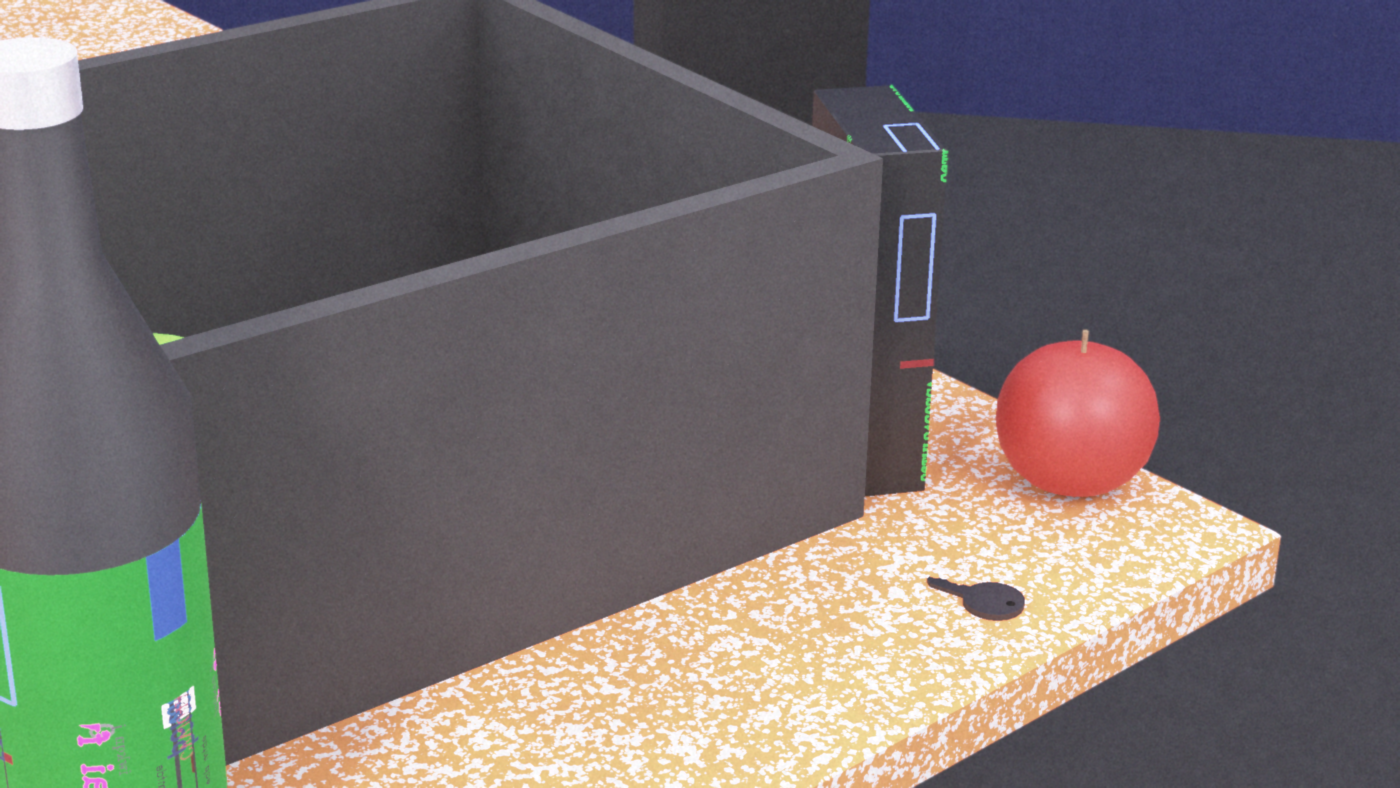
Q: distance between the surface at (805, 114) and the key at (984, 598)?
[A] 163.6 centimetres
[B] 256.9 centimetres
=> A
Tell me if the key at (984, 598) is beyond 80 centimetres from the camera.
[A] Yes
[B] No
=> A
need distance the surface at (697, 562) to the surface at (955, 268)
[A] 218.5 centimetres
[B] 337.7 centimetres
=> A
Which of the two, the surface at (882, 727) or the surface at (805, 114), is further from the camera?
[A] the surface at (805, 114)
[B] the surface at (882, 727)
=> A
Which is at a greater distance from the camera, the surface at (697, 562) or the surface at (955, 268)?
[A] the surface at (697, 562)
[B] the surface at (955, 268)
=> B
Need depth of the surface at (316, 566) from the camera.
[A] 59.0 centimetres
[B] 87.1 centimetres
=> B
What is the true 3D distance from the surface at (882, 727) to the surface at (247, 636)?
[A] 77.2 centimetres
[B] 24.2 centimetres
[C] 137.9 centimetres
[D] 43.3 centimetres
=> B
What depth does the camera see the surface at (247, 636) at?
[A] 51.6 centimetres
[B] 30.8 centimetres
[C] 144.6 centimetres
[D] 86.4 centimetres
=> D
